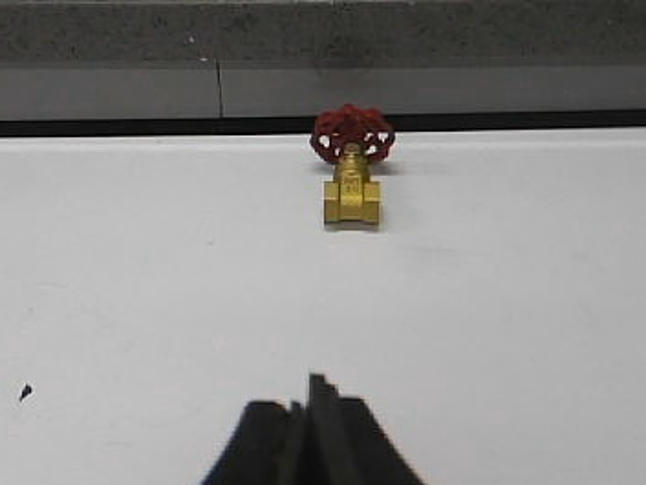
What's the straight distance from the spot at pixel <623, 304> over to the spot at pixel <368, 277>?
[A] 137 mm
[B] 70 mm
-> A
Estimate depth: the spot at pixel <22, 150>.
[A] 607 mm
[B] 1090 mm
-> A
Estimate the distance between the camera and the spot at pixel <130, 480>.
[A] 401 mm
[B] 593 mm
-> A
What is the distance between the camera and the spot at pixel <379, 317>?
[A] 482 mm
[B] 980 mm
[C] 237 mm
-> A
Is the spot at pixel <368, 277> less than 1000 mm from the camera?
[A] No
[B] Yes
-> B
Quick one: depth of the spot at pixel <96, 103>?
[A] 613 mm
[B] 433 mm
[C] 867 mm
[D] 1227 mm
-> A
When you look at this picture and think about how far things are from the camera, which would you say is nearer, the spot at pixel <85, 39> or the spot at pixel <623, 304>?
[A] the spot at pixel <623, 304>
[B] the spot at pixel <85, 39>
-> A
